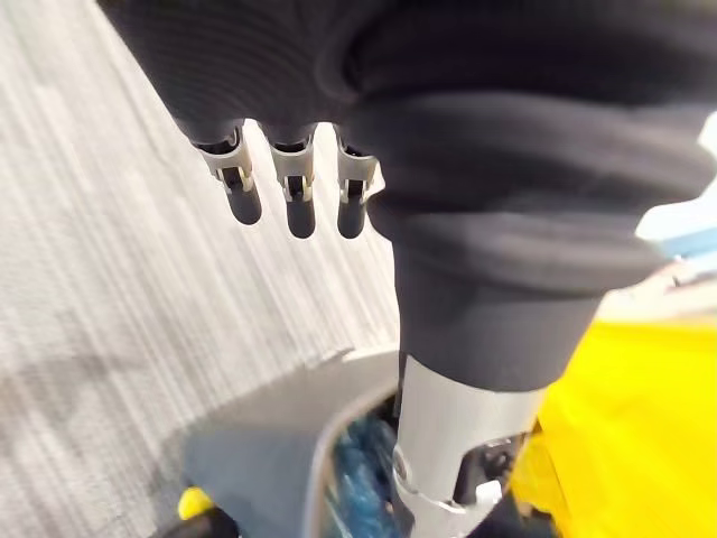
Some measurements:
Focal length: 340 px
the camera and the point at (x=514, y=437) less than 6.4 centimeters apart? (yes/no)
no
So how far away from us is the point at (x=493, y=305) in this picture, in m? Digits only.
0.069
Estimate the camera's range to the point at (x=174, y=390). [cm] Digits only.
46.2
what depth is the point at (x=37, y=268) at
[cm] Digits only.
40.2
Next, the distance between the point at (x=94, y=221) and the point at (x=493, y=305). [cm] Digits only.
55.0
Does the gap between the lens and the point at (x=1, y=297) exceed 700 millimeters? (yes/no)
no
